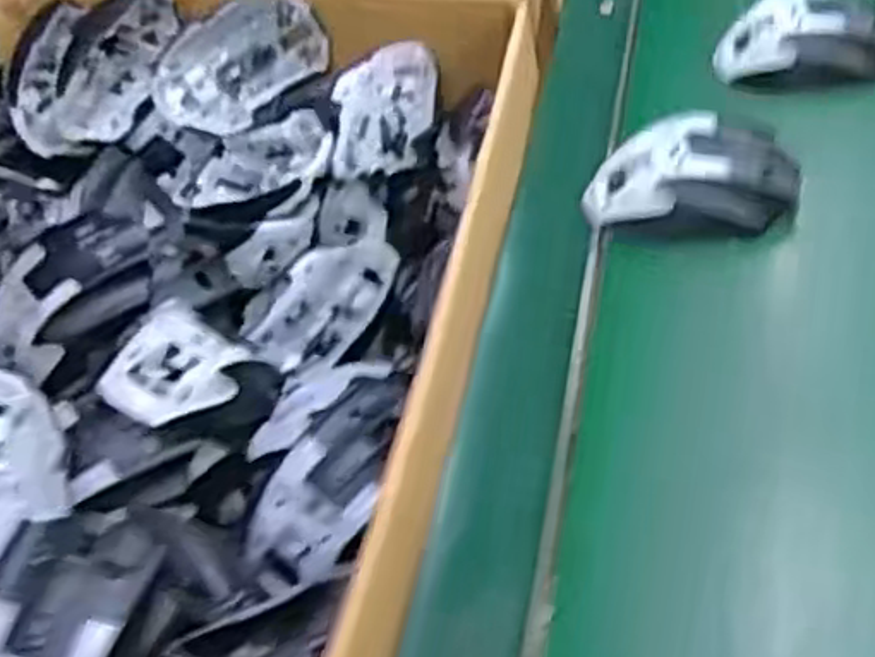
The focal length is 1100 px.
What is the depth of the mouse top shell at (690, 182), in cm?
60.6
